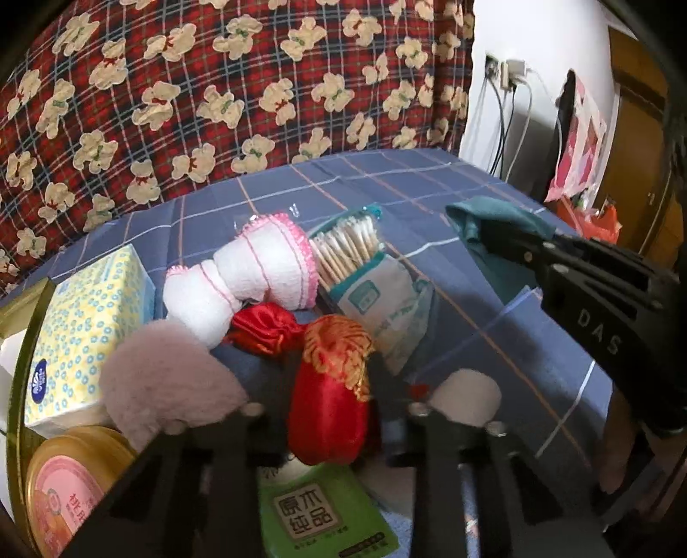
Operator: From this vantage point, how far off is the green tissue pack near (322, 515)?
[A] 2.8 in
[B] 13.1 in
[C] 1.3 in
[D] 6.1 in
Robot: [A] 2.8 in
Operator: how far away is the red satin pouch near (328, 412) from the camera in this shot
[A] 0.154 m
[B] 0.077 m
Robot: [B] 0.077 m
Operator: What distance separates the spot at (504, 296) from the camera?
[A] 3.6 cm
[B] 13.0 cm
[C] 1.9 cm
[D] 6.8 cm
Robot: [B] 13.0 cm
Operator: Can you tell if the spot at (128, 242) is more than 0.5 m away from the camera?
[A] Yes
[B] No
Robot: [B] No
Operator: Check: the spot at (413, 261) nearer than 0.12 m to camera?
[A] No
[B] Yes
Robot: [A] No
